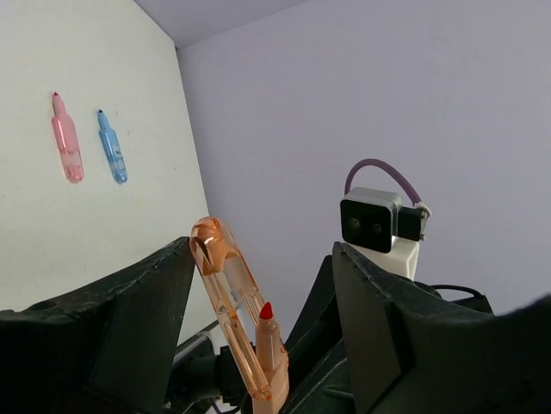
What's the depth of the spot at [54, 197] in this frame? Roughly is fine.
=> 0.40m
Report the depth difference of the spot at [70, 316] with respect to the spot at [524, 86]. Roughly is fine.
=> -0.63m
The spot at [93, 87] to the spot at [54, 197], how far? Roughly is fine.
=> 0.21m
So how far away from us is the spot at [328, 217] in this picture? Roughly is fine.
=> 0.79m
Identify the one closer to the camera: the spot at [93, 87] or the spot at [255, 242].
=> the spot at [93, 87]
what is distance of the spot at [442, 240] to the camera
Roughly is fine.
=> 0.73m
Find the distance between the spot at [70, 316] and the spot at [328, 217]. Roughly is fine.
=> 0.74m
